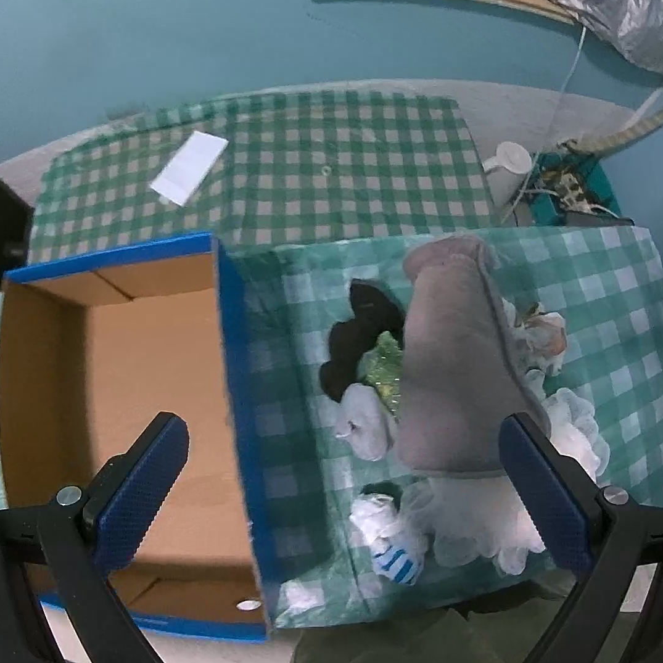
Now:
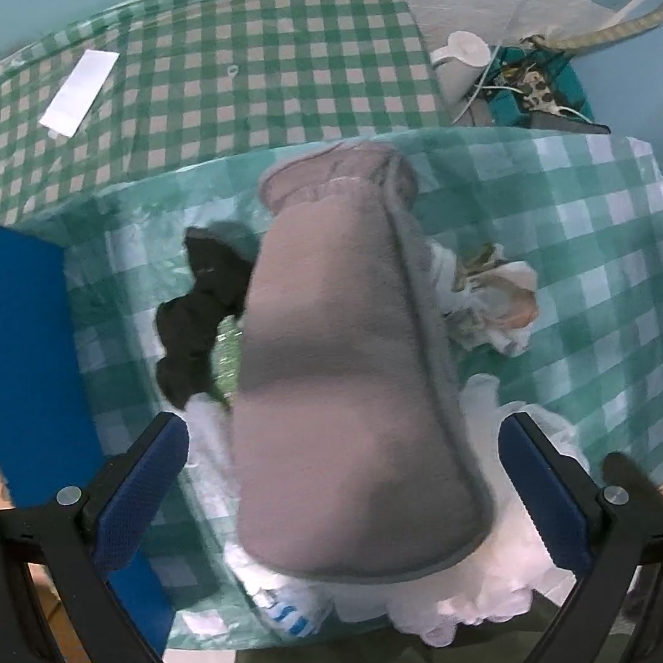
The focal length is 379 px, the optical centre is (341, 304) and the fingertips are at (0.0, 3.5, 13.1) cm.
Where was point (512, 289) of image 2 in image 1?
[550, 328]
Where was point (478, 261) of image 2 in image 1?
[528, 312]
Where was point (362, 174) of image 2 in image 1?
[467, 254]
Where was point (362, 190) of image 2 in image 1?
[468, 263]
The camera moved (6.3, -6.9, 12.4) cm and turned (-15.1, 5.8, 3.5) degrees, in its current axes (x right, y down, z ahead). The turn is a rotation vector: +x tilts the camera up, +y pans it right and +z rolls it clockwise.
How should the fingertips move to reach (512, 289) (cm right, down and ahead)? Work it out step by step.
In image 1: (550, 328)
Lens distortion: significant, but it mostly cancels in the depth
Corrected for the turn = (550, 328) rotated by (15.1, -5.8, -3.5) degrees = (504, 217)
Disparity in y = 217 - 289 = -72 px
Pixels from centre = 217 - 304 = -87 px
Depth = (focal length * move down - pixels from centre * move ahead) / disparity = (379 * (-6.9) - (-87) * 12.4) / (-72) = (-2615.1 - (-1078.8)) / (-72) = -1536.3 / (-72) = 21.3 cm
Right of the camera ≈ 10.4 cm
Down from the camera ≈ -0.9 cm
From the fingertips = (right, down, depth) - fingertips = (10.4, -0.9, 21.3) - (0.0, 3.5, 13.1) = (10.4, -4.4, 8.2) cm
Would the fingertips close on that exact spot? no
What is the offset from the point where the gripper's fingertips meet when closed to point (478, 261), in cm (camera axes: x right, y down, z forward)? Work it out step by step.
In image 1: (528, 312)
Lens distortion: significant, but it mostly cancels in the depth
Corrected for the turn = (528, 312) rotated by (15.1, -5.8, -3.5) degrees = (485, 202)
Disparity in y = 202 - 261 = -59 px
Pixels from centre = 202 - 304 = -102 px
Depth = (focal length * move down - pixels from centre * move ahead) / disparity = (379 * (-6.9) - (-102) * 12.4) / (-59) = (-2615.1 - (-1264.8)) / (-59) = -1350.3 / (-59) = 22.9 cm
Right of the camera ≈ 8.7 cm
Down from the camera ≈ -2.8 cm
From the fingertips = (right, down, depth) - fingertips = (8.7, -2.8, 22.9) - (0.0, 3.5, 13.1) = (8.7, -6.3, 9.8) cm
Would the fingertips close on that exact spot? no
